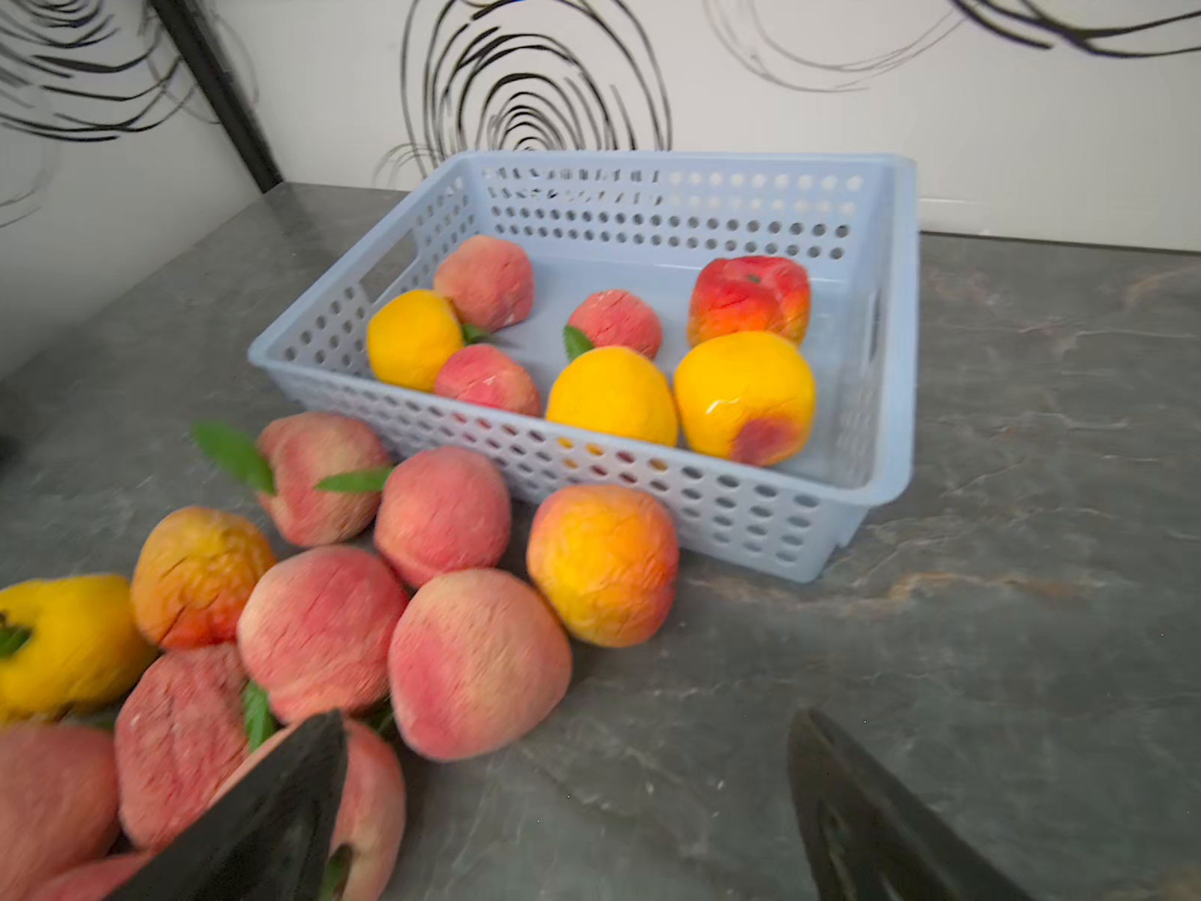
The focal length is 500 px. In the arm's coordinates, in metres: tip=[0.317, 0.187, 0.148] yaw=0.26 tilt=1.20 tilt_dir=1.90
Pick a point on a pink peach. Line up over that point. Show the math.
Pink peach: at (477, 664)
Spot straight below the gripper: (635, 837)
Gap right in the picture: about -0.047 m
Gap up in the picture: about 0.041 m
Picture right, in the arm's axes = (cos(yaw), sin(yaw)) = (cos(0.26), sin(0.26)) = (0.966, 0.257)
Picture up, in the arm's axes = (-sin(yaw), cos(yaw)) = (-0.257, 0.966)
Move = gap right * picture right + gap up * picture up = -0.047 * (0.966, 0.257) + 0.041 * (-0.257, 0.966) = (-0.056, 0.028) m
Goal = tip + move = (0.317, 0.187) + (-0.056, 0.028) = (0.261, 0.215) m
Length of the move = sqrt((-0.056)^2 + 0.028^2) = 0.063 m
Lined up before the move (within 0.02 m)? 0.063 >= 0.02, so no
